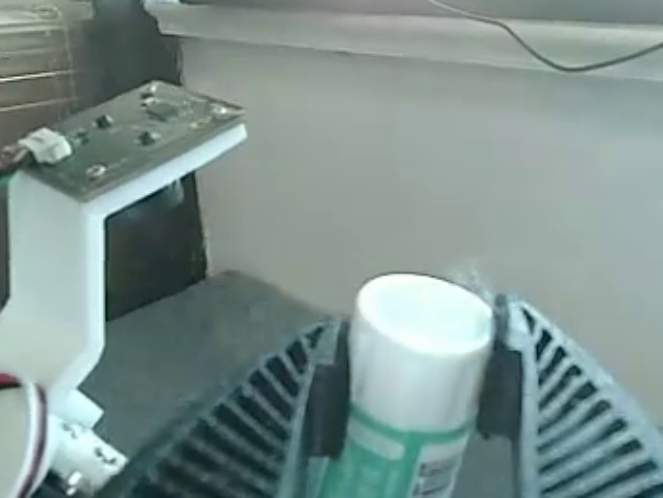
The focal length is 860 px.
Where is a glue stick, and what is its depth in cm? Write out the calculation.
Pixel: (384, 477)
Opposite edges: (343, 448), (458, 471)
Apparent span = √((458 - 343)² + (471 - 448)²) = 117 px
Actual span ≈ 1.8 cm
Distance = focal length × actual span / apparent span = 860 × 1.8 / 117 = 13.2 cm
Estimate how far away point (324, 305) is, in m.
0.726
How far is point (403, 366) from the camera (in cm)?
12.0
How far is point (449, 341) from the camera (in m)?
0.121
